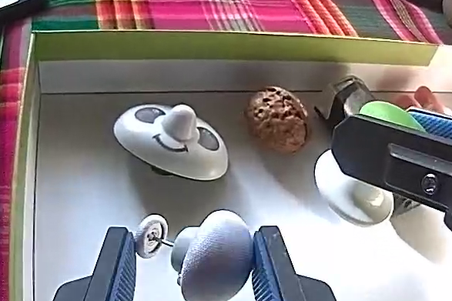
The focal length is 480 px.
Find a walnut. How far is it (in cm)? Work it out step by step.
Pixel: (276, 120)
Edges: (254, 94), (303, 147)
Span in pixels = √((303 − 254)² + (147 − 94)²) = 72 px
Real span ≈ 3.0 cm
Depth = focal length × real span / span in pixels = 480 × 3.0 / 72 = 20.0 cm
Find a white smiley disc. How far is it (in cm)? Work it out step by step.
Pixel: (169, 138)
Edges: (123, 113), (228, 165)
Span in pixels = √((228 − 123)² + (165 − 113)²) = 117 px
Real span ≈ 4.5 cm
Depth = focal length × real span / span in pixels = 480 × 4.5 / 117 = 18.5 cm
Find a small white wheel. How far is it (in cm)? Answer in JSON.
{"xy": [150, 236], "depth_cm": 12.6}
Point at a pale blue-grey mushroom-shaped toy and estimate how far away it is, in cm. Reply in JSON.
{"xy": [218, 269], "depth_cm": 10.9}
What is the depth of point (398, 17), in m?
0.314
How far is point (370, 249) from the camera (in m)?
0.178
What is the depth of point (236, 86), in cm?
22.3
